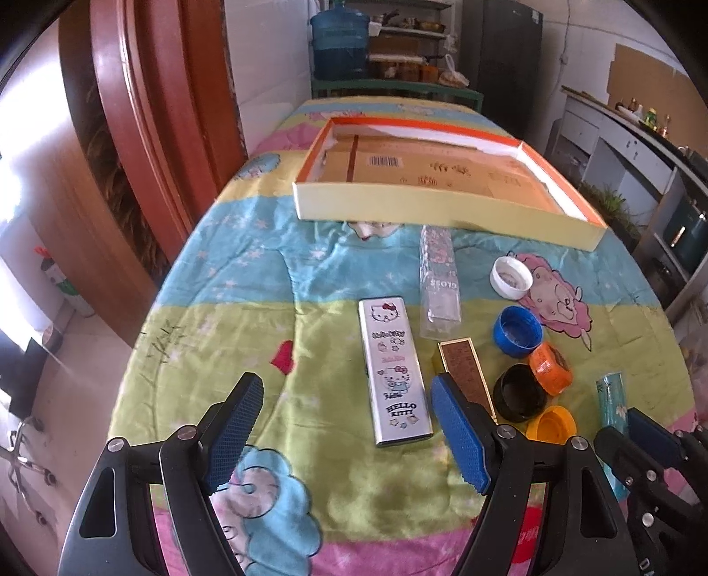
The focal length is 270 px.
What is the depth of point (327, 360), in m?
0.14
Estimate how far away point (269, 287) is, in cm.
16.8
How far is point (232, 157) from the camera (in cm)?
28.8
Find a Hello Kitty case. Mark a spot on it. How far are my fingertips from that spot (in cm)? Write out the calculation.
Where the fingertips would meet: pixel (348, 375), depth ≈ 13.1 cm
Hello Kitty case: pixel (391, 372), depth ≈ 12.4 cm
Ahead = object depth − fingertip depth = 12.4 − 13.1 = -0.7 cm
Right of the fingertips ≈ 2.0 cm
Down from the fingertips ≈ -0.3 cm
Straight-line distance = √(ahead² + right² + down²) = √((-0.7)² + 2.0² + (-0.3)²) = 2.1 cm
